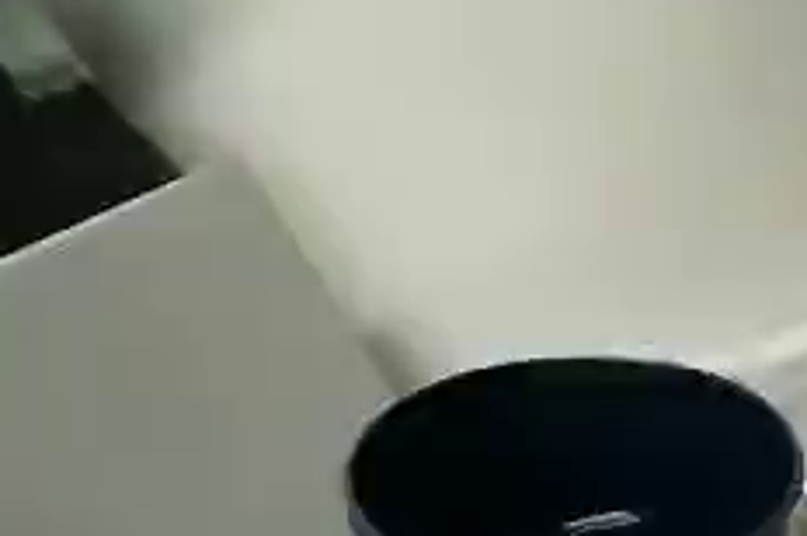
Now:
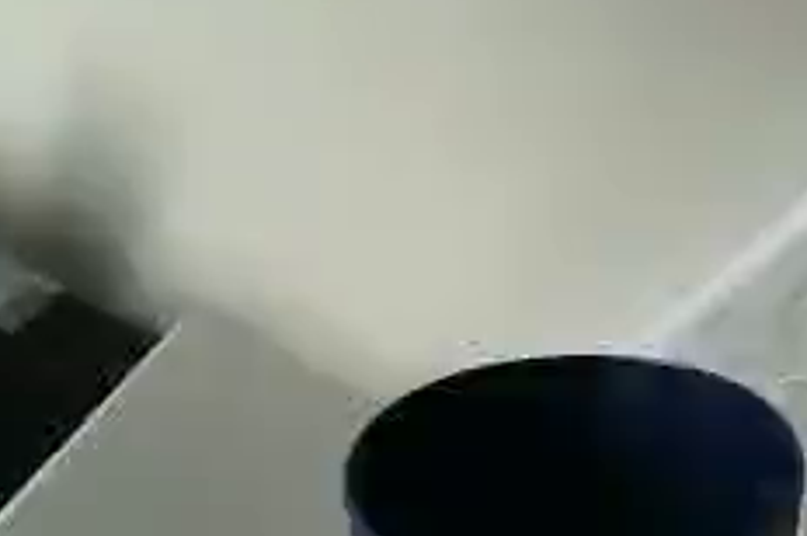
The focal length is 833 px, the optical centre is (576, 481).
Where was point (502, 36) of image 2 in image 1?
[640, 47]
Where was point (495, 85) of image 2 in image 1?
[613, 87]
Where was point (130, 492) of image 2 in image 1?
[96, 316]
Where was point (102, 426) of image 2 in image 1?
[93, 238]
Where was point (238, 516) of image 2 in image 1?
[194, 384]
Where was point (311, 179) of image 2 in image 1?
[394, 90]
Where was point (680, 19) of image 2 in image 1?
out of view
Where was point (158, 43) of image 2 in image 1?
out of view
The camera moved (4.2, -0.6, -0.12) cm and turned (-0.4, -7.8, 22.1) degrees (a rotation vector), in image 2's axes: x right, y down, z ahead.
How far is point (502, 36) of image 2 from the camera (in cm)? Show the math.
In image 1: (640, 47)
Lens distortion: small
Corrected for the turn = (640, 47) rotated by (0.4, 7.8, -22.1) degrees = (581, 23)
Shift in x = 581 − 502 = 79 px
Pixels from centre = 581 − 576 = 5 px
Depth = (focal length × move right − pixels from centre × move ahead) / shift = (833 × 4.2 − 5 × (-0.12)) / 79 = (3498.6 − (-0.6)) / 79 = 3499.2 / 79 = 44.3 cm
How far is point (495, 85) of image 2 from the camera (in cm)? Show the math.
In image 1: (613, 87)
Lens distortion: small
Corrected for the turn = (613, 87) rotated by (0.4, 7.8, -22.1) degrees = (571, 72)
Shift in x = 571 − 495 = 76 px
Pixels from centre = 571 − 576 = -5 px
Depth = (focal length × move right − pixels from centre × move ahead) / shift = (833 × 4.2 − (-5) × (-0.12)) / 76 = (3498.6 − 0.6) / 76 = 3498 / 76 = 46.0 cm
